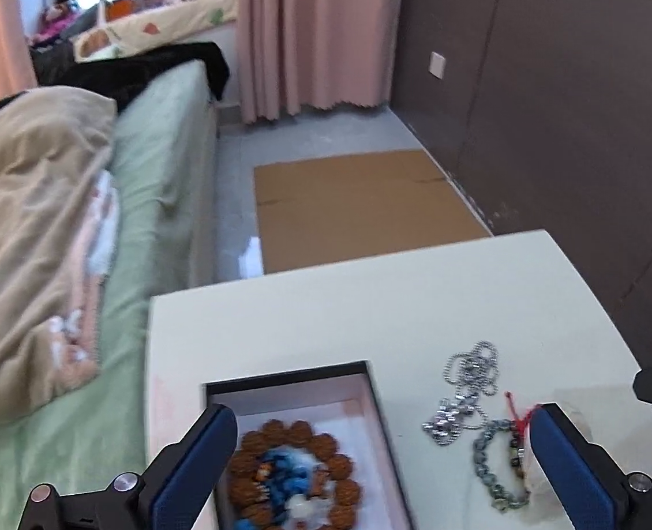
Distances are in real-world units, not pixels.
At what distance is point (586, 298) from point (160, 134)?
0.746 metres

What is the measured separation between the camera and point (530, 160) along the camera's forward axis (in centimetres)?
81.0

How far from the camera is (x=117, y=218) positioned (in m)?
0.426

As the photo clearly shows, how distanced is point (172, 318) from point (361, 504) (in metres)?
0.230

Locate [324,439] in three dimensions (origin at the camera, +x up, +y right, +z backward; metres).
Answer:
(-0.117, -0.004, -0.220)

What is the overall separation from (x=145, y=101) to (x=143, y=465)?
85.5 centimetres

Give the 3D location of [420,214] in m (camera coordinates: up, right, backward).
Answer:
(0.168, 0.303, -1.116)

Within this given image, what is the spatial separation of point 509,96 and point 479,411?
3.049 ft

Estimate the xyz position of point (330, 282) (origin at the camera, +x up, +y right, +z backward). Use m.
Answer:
(-0.017, 0.005, -0.335)

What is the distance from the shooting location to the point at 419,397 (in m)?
0.253

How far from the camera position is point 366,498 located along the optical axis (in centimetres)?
20.1

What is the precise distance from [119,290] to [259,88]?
133.6cm

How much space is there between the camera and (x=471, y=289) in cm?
32.3

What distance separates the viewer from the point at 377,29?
1292 mm

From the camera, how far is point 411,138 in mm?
1486

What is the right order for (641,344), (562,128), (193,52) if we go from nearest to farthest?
(641,344), (562,128), (193,52)

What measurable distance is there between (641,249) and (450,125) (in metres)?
0.850

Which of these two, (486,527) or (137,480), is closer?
(137,480)

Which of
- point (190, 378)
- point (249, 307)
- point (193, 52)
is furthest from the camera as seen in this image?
point (193, 52)

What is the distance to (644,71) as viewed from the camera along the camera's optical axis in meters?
0.392

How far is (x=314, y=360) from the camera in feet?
0.920

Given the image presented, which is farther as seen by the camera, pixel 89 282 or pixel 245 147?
pixel 245 147
